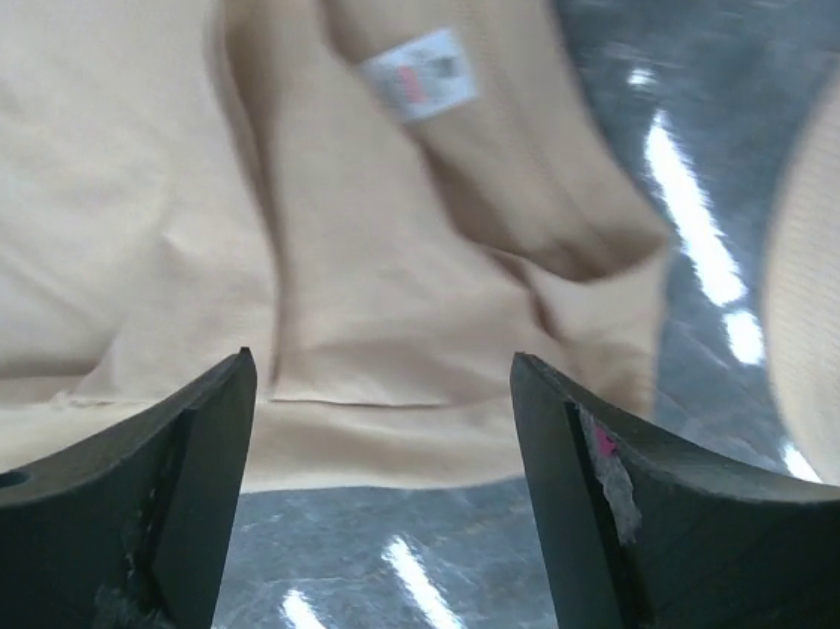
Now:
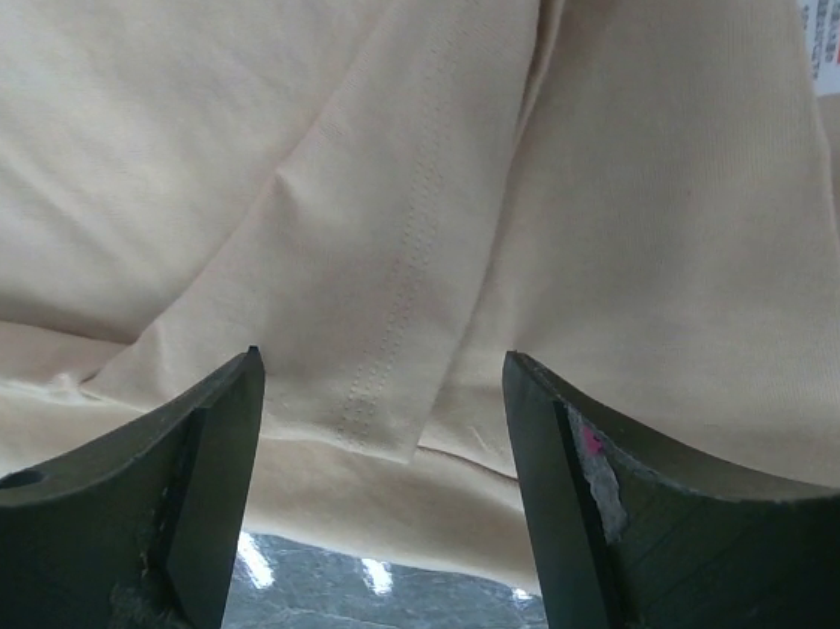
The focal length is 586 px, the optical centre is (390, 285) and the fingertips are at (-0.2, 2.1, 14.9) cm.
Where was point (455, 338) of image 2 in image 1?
[273, 313]
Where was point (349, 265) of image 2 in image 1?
[205, 280]
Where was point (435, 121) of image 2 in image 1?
[229, 184]
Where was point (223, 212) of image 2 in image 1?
[139, 268]
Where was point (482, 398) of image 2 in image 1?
[319, 357]
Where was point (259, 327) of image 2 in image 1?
[170, 334]
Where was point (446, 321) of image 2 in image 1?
[265, 303]
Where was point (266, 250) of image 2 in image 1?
[167, 284]
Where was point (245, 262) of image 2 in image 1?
[156, 294]
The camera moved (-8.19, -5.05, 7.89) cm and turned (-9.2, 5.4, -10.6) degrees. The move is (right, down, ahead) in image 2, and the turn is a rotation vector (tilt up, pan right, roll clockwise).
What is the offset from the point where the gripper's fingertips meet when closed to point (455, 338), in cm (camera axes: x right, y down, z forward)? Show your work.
In image 1: (273, 313)
Lens distortion: small
Without the rotation = (273, 313) rotated by (9.2, -5.4, 10.6) degrees = (219, 191)
Shift in x = 219 - 455 = -236 px
Pixels from centre = 219 - 390 = -171 px
Depth = (focal length * move right - pixels from centre * move ahead) / shift = (586 * (-8.19) - (-171) * 7.89) / (-236) = (-4799.34 - (-1349.19)) / (-236) = -3450.15 / (-236) = 14.6 cm
Right of the camera = (x - centre x) * depth / focal length = (455 - 390) * 14.6 / 586 = 1.6 cm
Down from the camera = (y - centre y) * depth / focal length = (338 - 285) * 14.6 / 586 = 1.3 cm
Offset = (right, down, depth) - fingertips = (1.6, 1.3, 14.6) - (-0.2, 2.1, 14.9) = (1.8, -0.8, -0.3) cm
If I closed now, would that point be between the fingertips? yes
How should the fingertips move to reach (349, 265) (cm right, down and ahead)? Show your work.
In image 1: (205, 280)
Lens distortion: small
Without the rotation = (205, 280) rotated by (9.2, -5.4, 10.6) degrees = (151, 142)
Shift in x = 151 - 349 = -198 px
Pixels from centre = 151 - 390 = -239 px
Depth = (focal length * move right - pixels from centre * move ahead) / shift = (586 * (-8.19) - (-239) * 7.89) / (-198) = (-4799.34 - (-1885.71)) / (-198) = -2913.63 / (-198) = 14.7 cm
Right of the camera = (x - centre x) * depth / focal length = (349 - 390) * 14.7 / 586 = -1.0 cm
Down from the camera = (y - centre y) * depth / focal length = (265 - 285) * 14.7 / 586 = -0.5 cm
Offset = (right, down, depth) - fingertips = (-1.0, -0.5, 14.7) - (-0.2, 2.1, 14.9) = (-0.8, -2.6, -0.2) cm
If I closed now, would that point be between the fingertips? no
